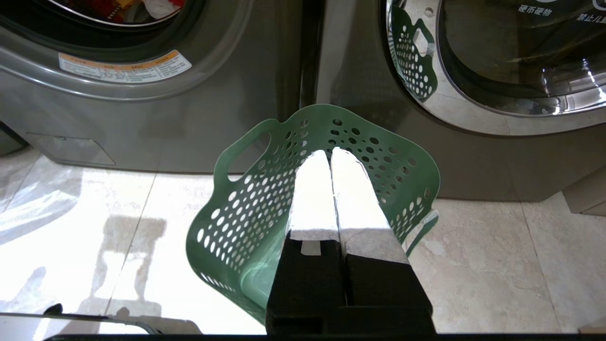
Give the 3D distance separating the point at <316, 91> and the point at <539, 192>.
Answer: The distance is about 63.5 centimetres.
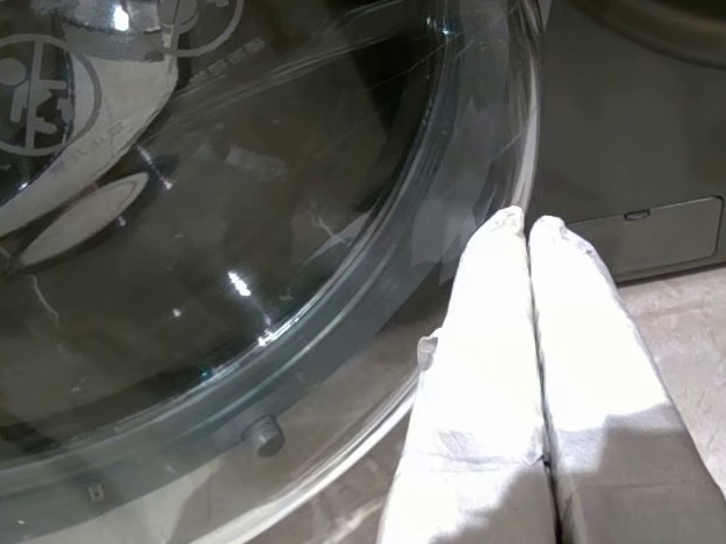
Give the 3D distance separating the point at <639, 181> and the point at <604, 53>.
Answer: The distance is about 15.4 centimetres.
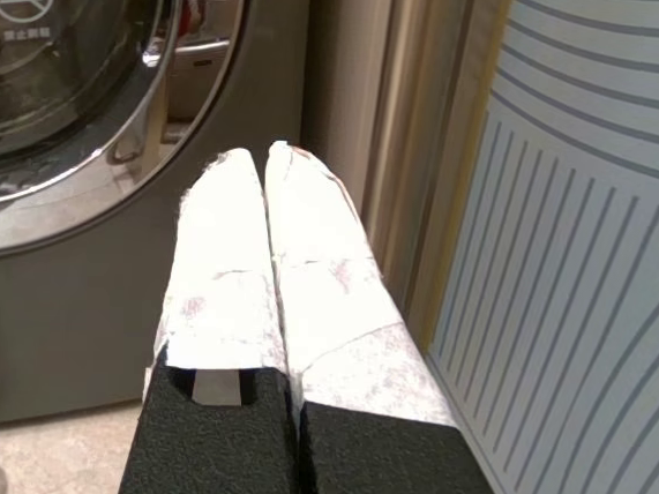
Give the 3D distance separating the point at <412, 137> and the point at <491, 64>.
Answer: The distance is about 5.8 centimetres.
